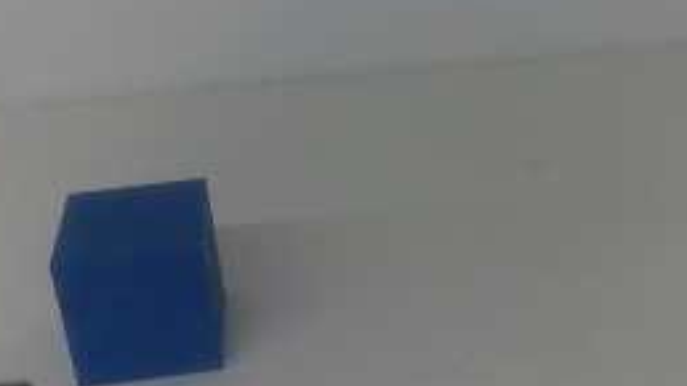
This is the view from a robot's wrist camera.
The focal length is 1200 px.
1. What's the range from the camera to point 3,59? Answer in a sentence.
Point 3,59 appears at a camera distance of 64.2 cm.
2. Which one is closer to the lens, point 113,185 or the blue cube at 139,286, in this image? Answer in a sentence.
The nearer to the camera, of point 113,185 and the blue cube at 139,286, is the blue cube at 139,286.
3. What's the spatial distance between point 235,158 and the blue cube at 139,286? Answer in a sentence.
The 3D distance between point 235,158 and the blue cube at 139,286 comes to 17.8 cm.
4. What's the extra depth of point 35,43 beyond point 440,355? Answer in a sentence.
Relative to point 440,355, point 35,43 is further back by 21.5 cm.
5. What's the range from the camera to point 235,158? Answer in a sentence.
The camera's distance to point 235,158 comes out to 57.9 cm.
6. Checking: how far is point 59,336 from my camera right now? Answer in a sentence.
Measured from the camera, point 59,336 is 45.8 cm away.
